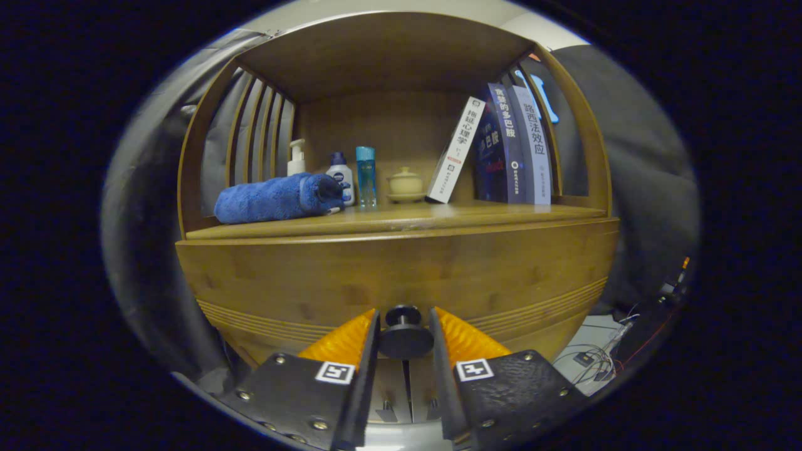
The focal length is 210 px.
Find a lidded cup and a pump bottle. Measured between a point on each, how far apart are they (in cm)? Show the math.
Lidded cup: at (406, 183), depth ≈ 39.0 cm
Pump bottle: at (296, 158), depth ≈ 38.1 cm
Gap in the image plane ≈ 25.7 cm
Depth gap = 39.0 - 38.1 = 0.9 cm
Straight-line distance = sqrt(gap in the image plane^2 + depth gap^2) = sqrt(25.7^2 + 0.9^2) = 25.7 cm
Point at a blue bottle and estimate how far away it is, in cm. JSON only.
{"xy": [366, 175], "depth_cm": 40.9}
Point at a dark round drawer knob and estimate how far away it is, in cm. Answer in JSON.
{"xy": [405, 337], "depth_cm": 10.7}
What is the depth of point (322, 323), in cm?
14.6
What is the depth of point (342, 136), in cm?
45.3
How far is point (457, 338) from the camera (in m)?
0.10
